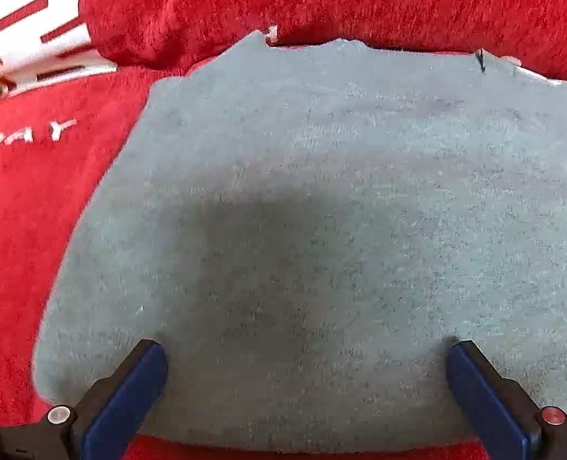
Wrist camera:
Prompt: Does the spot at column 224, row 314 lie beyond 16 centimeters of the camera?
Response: no

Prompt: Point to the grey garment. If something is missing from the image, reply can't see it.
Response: column 357, row 228

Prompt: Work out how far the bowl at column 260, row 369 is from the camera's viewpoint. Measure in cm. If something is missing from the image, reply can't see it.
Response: can't see it

